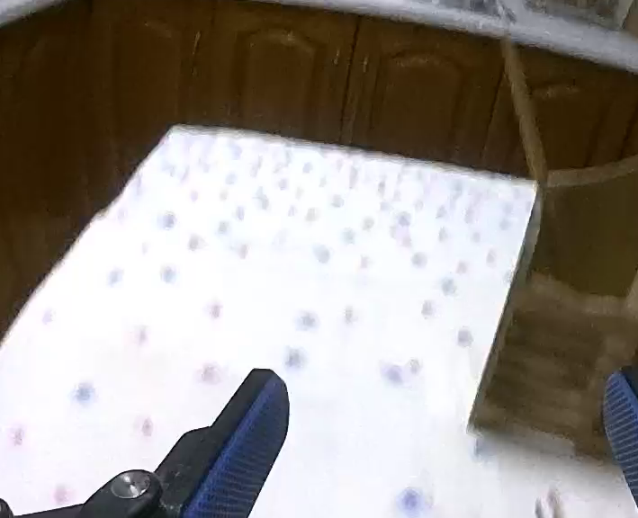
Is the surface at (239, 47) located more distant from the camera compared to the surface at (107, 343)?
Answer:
Yes
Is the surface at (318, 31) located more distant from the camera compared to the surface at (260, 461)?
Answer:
Yes
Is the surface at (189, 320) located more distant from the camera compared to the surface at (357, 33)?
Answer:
No
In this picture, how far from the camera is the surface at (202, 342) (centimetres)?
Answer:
~36.2 cm
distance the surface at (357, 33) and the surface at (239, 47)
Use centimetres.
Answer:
~28.8 cm
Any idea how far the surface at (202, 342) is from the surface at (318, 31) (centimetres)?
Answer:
~102.7 cm
